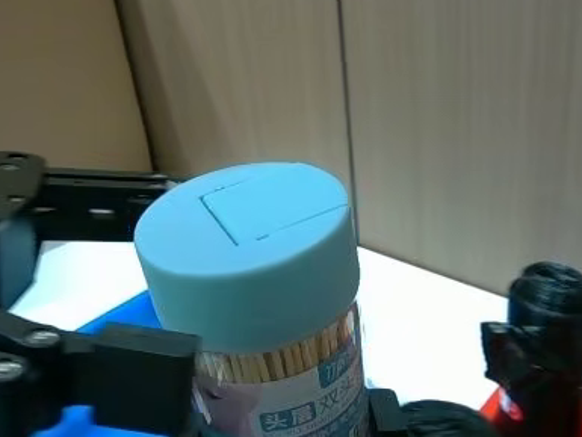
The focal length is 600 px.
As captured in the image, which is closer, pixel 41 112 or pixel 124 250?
pixel 124 250

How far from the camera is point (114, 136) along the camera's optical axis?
0.844 meters

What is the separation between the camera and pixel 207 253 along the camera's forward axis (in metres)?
0.112

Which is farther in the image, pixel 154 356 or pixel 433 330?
pixel 433 330

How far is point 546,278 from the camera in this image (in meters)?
0.279

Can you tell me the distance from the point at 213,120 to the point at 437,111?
1.088 ft

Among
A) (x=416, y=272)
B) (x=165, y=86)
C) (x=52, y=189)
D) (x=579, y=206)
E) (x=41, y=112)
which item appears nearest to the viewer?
(x=52, y=189)

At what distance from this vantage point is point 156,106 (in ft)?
2.776

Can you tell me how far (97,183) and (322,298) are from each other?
9.4cm

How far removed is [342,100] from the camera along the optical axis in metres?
0.596

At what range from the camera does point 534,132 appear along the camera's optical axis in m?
0.467

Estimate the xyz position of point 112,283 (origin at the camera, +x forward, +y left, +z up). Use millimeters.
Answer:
(646, 196, -72)

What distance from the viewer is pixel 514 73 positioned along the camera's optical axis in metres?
0.459

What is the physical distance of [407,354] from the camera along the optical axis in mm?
495

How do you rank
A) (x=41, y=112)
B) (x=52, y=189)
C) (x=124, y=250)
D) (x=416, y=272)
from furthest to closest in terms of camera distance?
(x=41, y=112), (x=124, y=250), (x=416, y=272), (x=52, y=189)

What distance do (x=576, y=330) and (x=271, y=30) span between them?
46.1cm

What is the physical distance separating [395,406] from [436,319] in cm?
39.4

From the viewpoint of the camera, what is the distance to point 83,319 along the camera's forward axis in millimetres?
588

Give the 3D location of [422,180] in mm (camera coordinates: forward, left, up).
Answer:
(564, -123, 35)

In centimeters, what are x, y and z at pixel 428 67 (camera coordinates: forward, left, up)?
(51.1, -11.6, 12.8)

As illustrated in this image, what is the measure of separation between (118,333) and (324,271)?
40 millimetres

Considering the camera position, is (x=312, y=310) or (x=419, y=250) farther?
(x=419, y=250)

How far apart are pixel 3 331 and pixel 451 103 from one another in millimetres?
463
